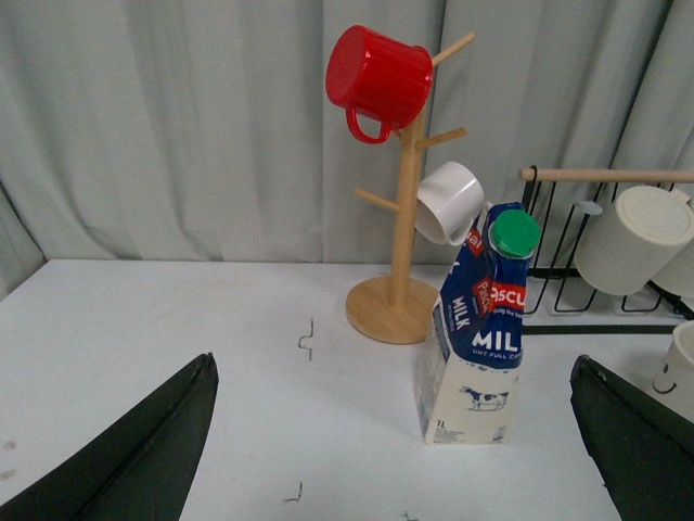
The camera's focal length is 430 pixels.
Along its own axes, the gripper should go toward the small white mug located at (670, 388) by 0.271m to the right and 0.207m down.
The off-center distance of the milk carton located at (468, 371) from the gripper centerline is 0.078m to the right.
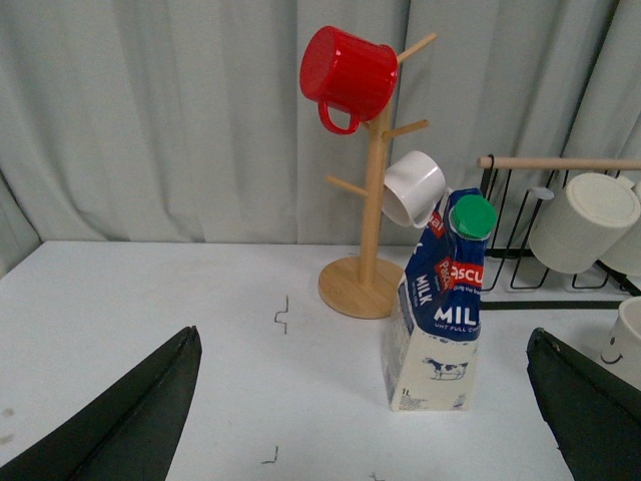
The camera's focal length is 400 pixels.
Along its own axes, the gripper should go toward the small white mug located at (619, 356) by 0.269m to the right and 0.203m down.
The off-center distance of the cup located at (415, 180) from the gripper centerline is 0.100m to the right.
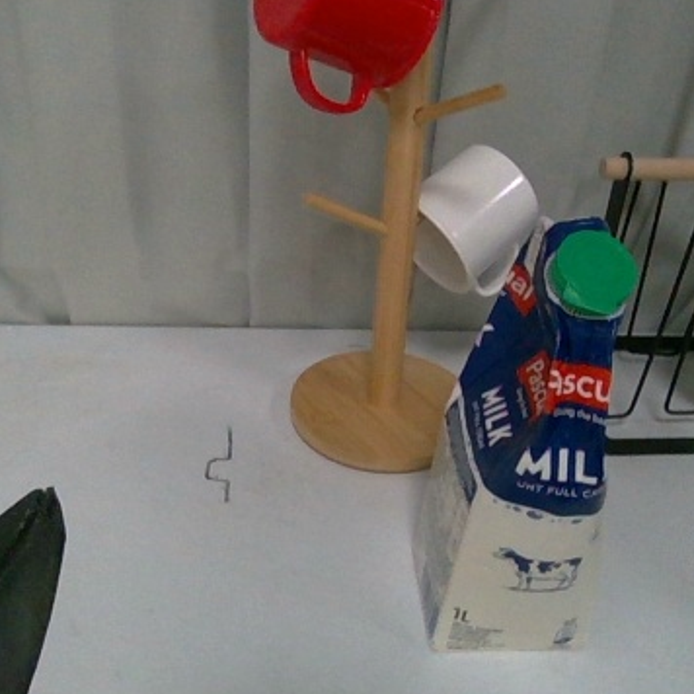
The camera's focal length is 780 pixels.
Along its own axes, the gripper should go toward the milk carton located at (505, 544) by 0.077m to the right and 0.165m down.
The off-center distance of the cup located at (476, 205) from the gripper centerline is 0.097m to the right.
